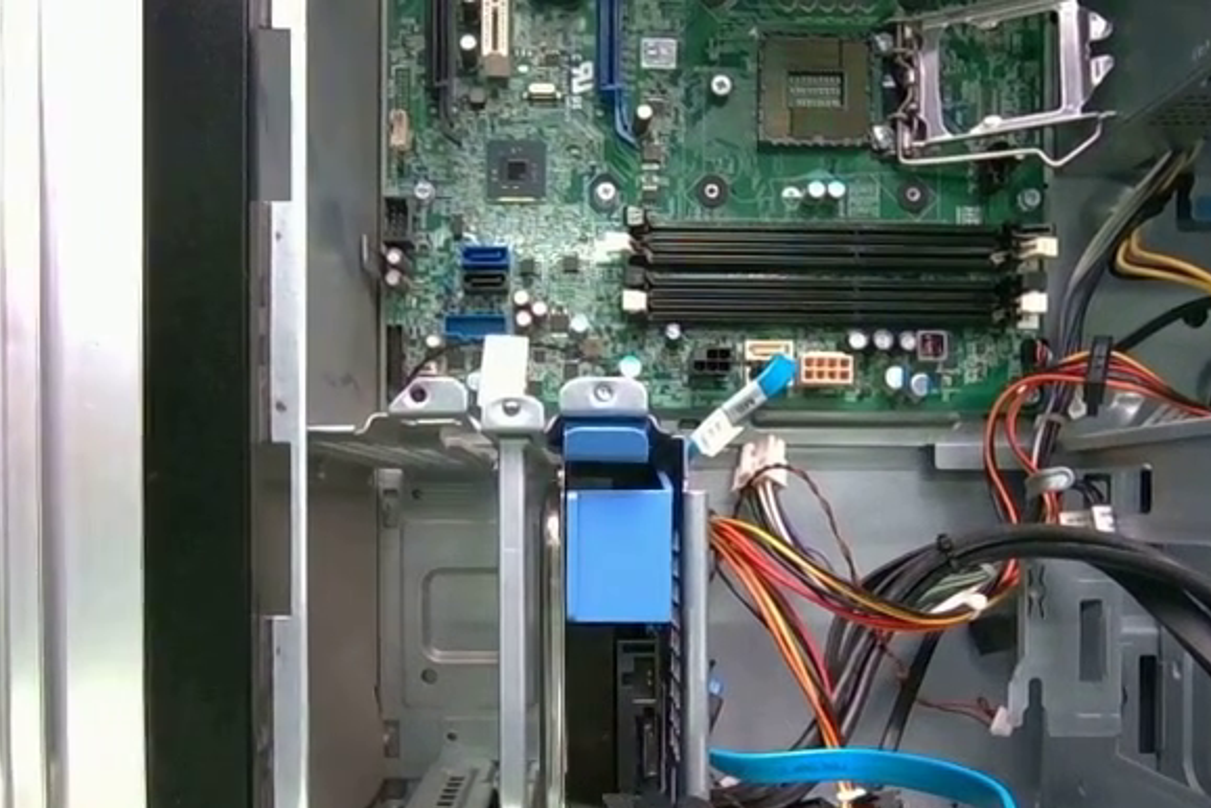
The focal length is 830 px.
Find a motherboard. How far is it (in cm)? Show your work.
Location: (659, 189)
Endpoints: (383, 207), (1042, 207)
Size in pixels = 1042 - 383 = 659 px
Real size: about 24.1 cm
Distance = focal length * real size / size in pixels = 830 * 24.1 / 659 = 30.4 cm
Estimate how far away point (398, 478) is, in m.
0.314
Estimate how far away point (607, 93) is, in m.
0.299
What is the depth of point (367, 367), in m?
0.288
